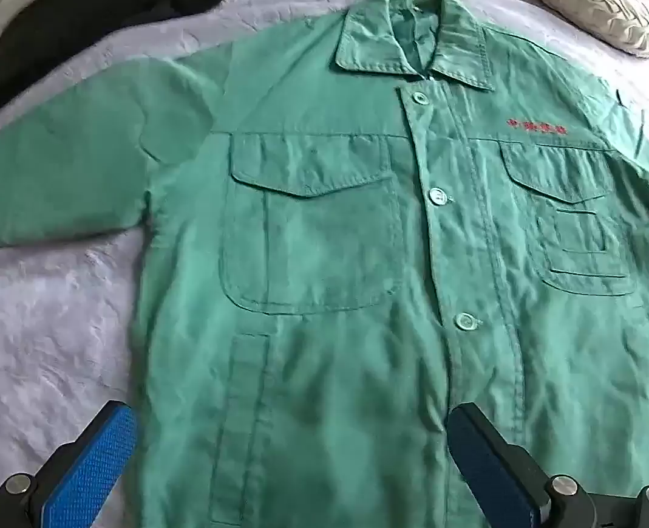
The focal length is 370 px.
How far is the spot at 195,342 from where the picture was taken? 10.4 in, roughly.
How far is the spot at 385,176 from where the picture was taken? 13.7 in, roughly.
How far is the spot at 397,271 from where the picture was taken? 12.1 in, roughly.
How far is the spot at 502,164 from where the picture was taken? 14.3 in, roughly.
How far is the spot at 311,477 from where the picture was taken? 9.0 in, roughly.
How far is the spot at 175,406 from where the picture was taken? 9.5 in, roughly.
